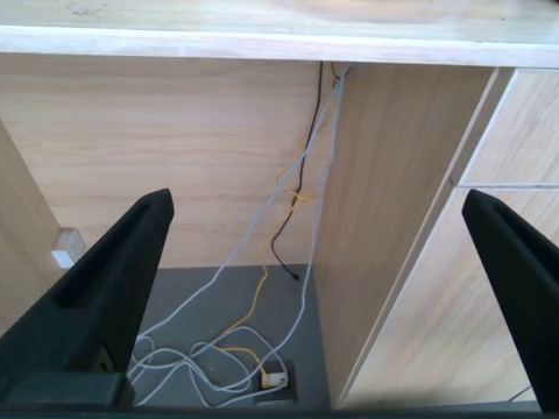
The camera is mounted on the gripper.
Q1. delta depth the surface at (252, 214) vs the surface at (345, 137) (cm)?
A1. Around 31.5 centimetres, I think.

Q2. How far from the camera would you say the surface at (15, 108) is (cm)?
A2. Maybe 87.2 centimetres.

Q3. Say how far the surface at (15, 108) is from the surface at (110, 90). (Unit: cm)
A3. ~22.0 centimetres

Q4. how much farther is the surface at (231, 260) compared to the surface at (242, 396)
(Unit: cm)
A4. About 23.9 centimetres.

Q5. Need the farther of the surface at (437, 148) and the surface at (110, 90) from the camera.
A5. I think the surface at (110, 90).

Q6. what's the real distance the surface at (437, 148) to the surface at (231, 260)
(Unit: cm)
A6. I get 95.5 centimetres.

